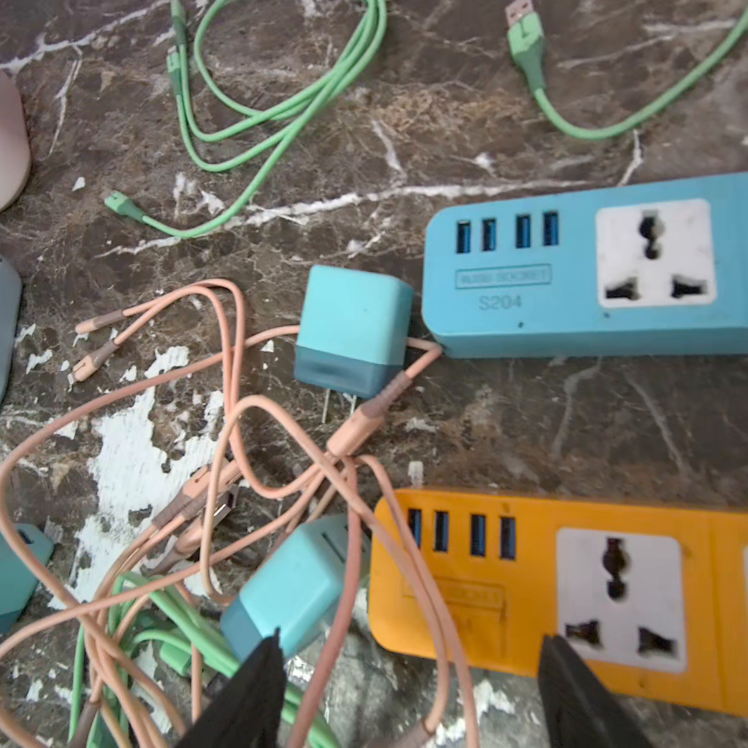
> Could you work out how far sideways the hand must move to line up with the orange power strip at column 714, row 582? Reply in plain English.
The off-center distance of the orange power strip at column 714, row 582 from the gripper centerline is 9cm to the right.
